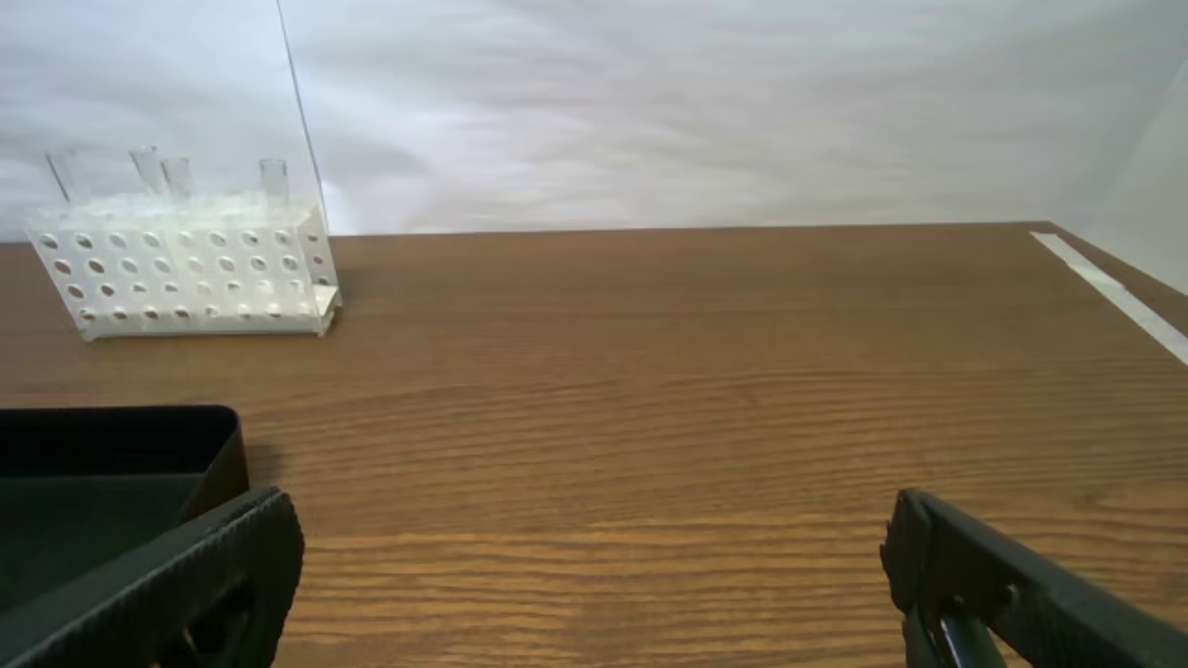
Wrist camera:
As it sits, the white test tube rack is 92 millimeters tall.
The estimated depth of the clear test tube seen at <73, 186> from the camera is 571 millimeters.
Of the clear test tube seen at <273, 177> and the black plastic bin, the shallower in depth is the black plastic bin.
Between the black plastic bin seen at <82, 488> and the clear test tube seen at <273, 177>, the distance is 336 millimeters.
